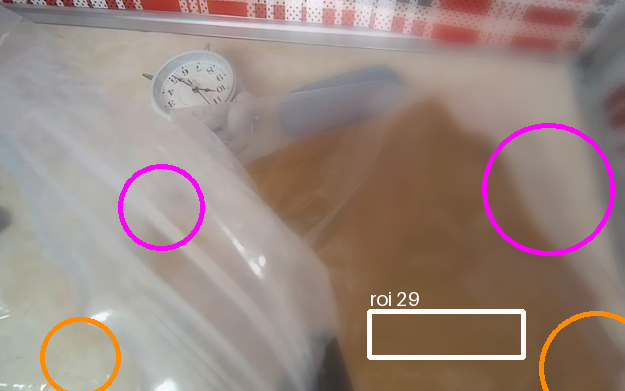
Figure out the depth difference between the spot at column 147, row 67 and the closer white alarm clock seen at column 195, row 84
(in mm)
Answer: Roughly 74 millimetres
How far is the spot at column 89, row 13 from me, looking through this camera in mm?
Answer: Roughly 546 millimetres
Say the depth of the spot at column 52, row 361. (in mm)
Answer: Roughly 342 millimetres
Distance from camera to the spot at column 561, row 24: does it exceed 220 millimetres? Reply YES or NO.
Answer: YES
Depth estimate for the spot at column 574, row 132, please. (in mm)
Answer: Roughly 445 millimetres
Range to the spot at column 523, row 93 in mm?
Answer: Roughly 471 millimetres
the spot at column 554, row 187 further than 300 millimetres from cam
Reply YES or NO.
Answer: YES
